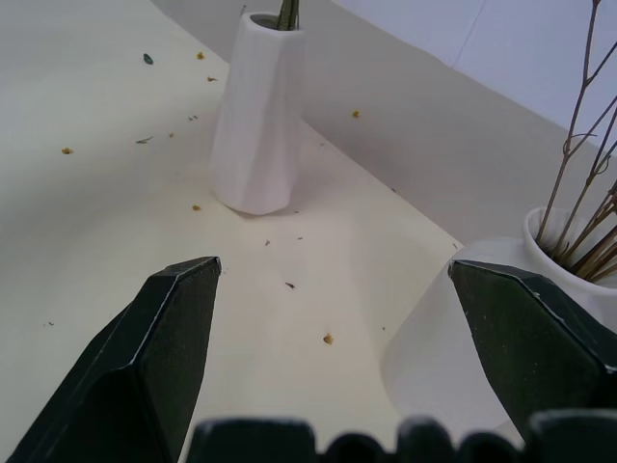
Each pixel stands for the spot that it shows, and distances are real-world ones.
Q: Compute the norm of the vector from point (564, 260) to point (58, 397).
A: The distance is about 19.7 cm.
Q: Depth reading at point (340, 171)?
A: Approximately 41.2 cm.
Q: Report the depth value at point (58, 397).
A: 5.5 cm, roughly.
